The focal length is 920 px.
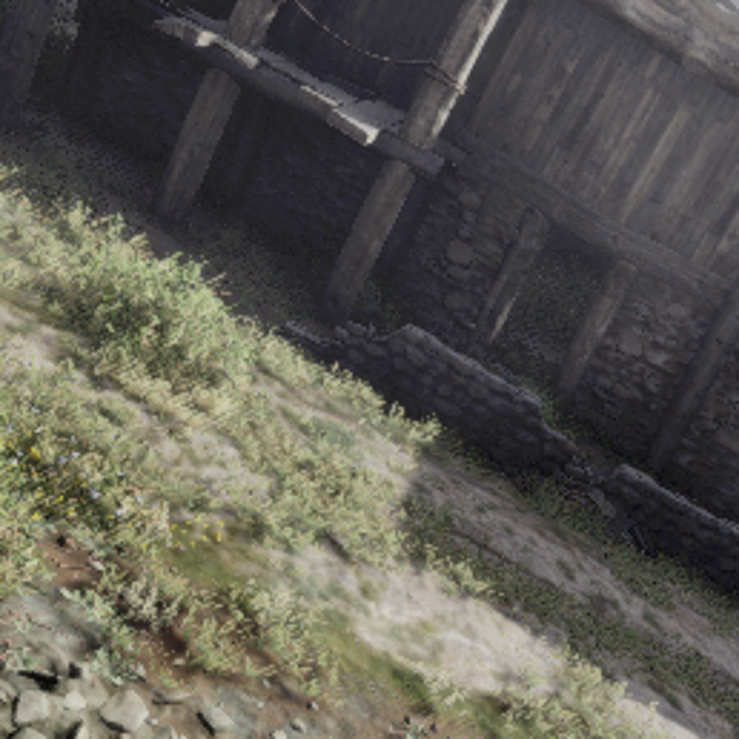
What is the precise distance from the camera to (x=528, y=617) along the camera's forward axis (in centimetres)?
713

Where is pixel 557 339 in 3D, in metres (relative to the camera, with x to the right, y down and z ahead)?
(3.58, -0.44, 17.59)

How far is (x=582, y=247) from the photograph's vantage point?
2267 cm

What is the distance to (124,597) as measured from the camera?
17.3 ft

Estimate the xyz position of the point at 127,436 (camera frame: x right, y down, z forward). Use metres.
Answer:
(-1.73, 0.54, 6.75)

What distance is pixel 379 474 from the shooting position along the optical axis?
27.5 ft

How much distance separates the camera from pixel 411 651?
605cm

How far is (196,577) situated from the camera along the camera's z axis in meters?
5.74

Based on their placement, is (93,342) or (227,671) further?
(93,342)

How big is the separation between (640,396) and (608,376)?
57 centimetres

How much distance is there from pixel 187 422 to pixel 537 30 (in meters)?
8.39

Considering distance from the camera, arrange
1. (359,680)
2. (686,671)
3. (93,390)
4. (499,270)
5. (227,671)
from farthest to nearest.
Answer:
(499,270) > (686,671) > (93,390) > (359,680) > (227,671)

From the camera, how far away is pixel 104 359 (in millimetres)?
7409

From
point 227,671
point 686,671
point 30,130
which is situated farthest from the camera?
point 30,130

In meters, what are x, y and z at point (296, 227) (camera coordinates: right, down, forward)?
(-1.03, -1.92, 14.18)

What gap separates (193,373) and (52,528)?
8.72 feet

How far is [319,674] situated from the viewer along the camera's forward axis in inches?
215

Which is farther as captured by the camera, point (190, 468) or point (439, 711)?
point (190, 468)

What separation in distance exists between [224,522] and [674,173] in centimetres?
935

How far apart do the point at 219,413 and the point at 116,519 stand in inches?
74.4

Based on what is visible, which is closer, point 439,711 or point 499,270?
point 439,711

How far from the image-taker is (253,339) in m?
9.67

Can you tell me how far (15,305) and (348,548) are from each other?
3401 mm
